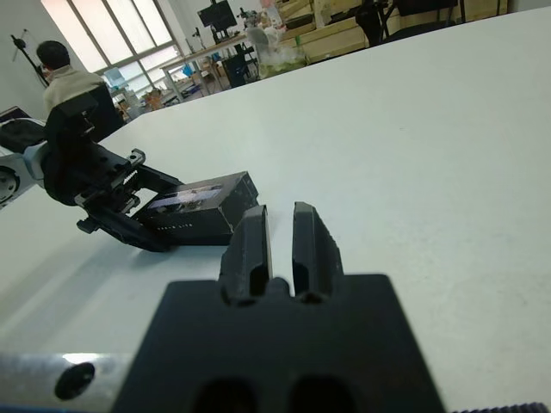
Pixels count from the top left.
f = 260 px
distance between the surface at (298, 49) and the surface at (176, 168) (inches) ... 93.6
closer one (the surface at (95, 193), the surface at (298, 49)) ... surface at (95, 193)
distance camera to the surface at (490, 224) (inches) ... 6.0
